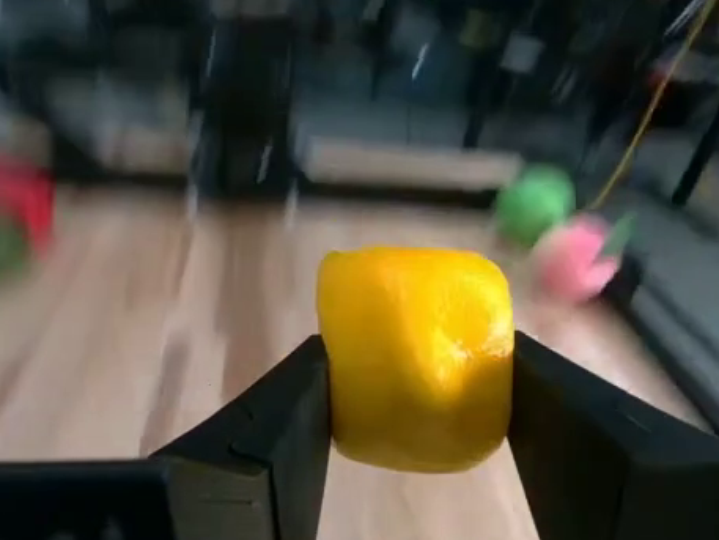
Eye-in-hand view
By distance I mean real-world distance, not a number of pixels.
Measured point to point, the point at 257,244 and the point at 132,162 are 20.4 centimetres apart.
The point at 715,233 is at a depth of 275.2 centimetres.
Judging by eye, the point at 321,526 is 29.0 centimetres from the camera.
The depth of the point at 132,162 exceeds that of the point at 688,443 by 54.0 centimetres.
Comparing the point at 257,244 and the point at 452,82, the more distant object is the point at 452,82.
The photo places the point at 261,348 at a depth of 40.3 centimetres.
The estimated distance from the point at 452,82 to the point at 321,526 is 334.5 centimetres.
